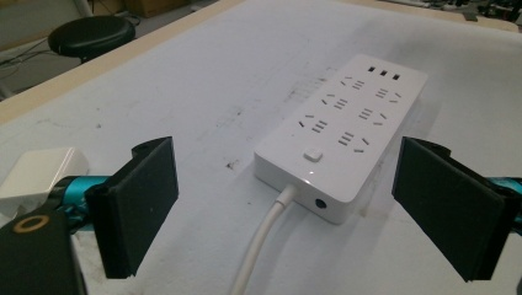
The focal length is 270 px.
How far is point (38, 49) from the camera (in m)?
1.834
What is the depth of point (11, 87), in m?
1.516
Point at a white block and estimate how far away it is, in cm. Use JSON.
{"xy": [40, 171], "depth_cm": 20.3}
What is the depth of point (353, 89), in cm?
27.5
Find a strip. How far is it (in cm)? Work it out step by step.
Location: (344, 132)
Opposite edges: (305, 102), (385, 155)
Span in pixels = √((385 - 305)² + (155 - 102)²) = 96 px
Physical span ≈ 8.7 cm
Depth = focal length × physical span / span in pixels = 270 × 8.7 / 96 = 24.5 cm
